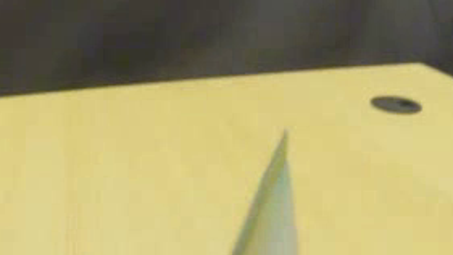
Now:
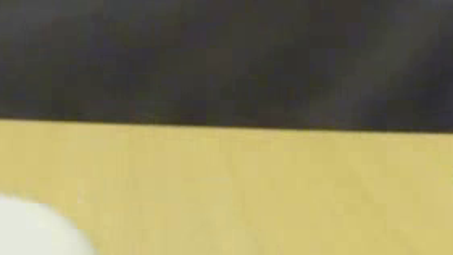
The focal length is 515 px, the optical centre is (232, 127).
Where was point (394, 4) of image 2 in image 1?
out of view
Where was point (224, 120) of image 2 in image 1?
[100, 93]
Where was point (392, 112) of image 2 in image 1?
[297, 59]
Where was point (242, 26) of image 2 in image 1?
out of view
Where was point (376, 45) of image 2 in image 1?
out of view
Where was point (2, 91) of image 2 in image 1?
out of view
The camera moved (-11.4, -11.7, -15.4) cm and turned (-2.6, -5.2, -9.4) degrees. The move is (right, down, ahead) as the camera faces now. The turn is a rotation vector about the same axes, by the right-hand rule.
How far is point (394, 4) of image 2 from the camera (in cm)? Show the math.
Match in image 1: out of view, so can't triangulate
Depth ≈ 96.6 cm
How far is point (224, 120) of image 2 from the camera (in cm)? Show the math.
Match in image 1: (100, 93)
Lens distortion: too large to triangulate
Depth ≈ 101.3 cm
